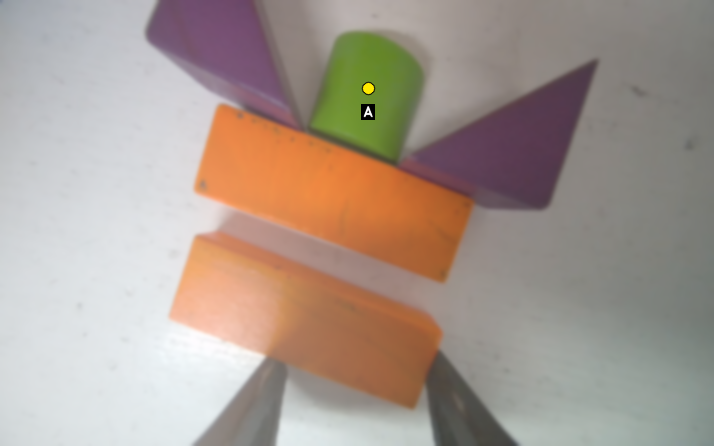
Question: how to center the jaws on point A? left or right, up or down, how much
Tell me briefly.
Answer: Roughly 0.3 cm right and 8.7 cm up.

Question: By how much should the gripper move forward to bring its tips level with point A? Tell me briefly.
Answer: About 2.5 cm.

